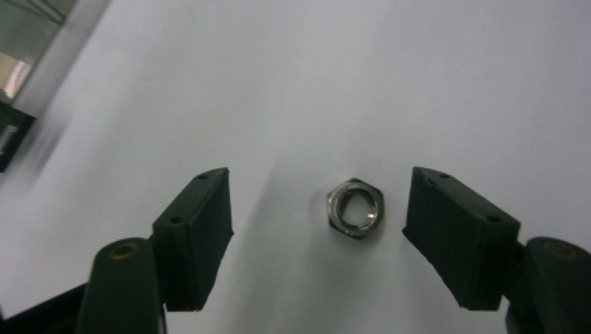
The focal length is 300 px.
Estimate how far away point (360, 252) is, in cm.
12.2
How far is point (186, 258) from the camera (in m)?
0.065
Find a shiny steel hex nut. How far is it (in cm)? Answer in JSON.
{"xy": [353, 187], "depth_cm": 12.0}
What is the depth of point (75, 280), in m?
0.128
